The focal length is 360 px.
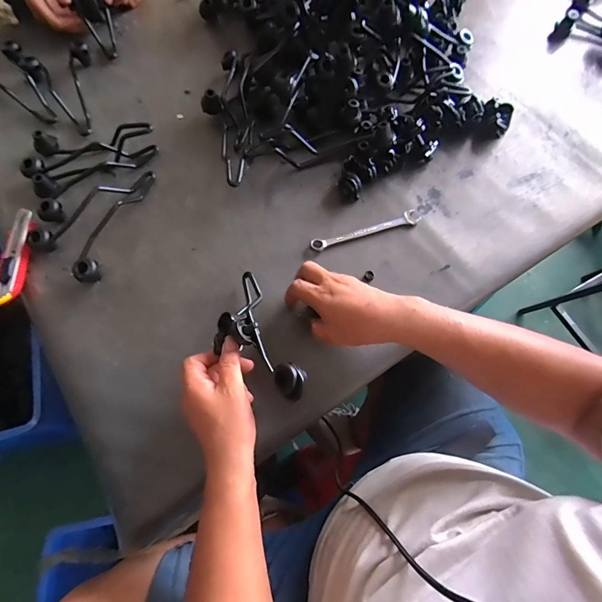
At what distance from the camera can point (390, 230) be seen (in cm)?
53.4

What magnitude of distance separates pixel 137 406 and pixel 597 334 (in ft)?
5.071

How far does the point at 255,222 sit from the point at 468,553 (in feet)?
1.528

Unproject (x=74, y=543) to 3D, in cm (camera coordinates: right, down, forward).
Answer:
(-49.1, 52.7, 75.7)

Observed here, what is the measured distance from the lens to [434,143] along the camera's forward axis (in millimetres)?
565

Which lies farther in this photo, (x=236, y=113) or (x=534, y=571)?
(x=236, y=113)

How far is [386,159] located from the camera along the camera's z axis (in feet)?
1.800

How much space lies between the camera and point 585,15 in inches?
26.45

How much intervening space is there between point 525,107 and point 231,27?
1.854 feet

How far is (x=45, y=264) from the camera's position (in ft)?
1.687

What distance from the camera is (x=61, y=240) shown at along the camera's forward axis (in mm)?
528

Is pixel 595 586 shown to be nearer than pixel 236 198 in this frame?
Yes

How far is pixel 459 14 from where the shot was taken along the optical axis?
2.262ft

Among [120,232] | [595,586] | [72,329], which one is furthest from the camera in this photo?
[120,232]

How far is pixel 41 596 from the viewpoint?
69.9cm

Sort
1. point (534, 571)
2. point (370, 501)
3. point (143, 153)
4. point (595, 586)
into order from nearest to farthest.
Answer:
point (595, 586) → point (534, 571) → point (370, 501) → point (143, 153)

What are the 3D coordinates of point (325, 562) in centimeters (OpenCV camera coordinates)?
(2.8, 29.9, 39.6)

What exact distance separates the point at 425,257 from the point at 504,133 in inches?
10.77

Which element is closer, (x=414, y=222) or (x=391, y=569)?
(x=391, y=569)

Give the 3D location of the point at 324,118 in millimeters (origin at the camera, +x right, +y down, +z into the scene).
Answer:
(38, -295, 584)

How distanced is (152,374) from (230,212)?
263 millimetres

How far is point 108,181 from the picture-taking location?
56.9 cm

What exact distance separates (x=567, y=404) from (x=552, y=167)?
42.2 cm
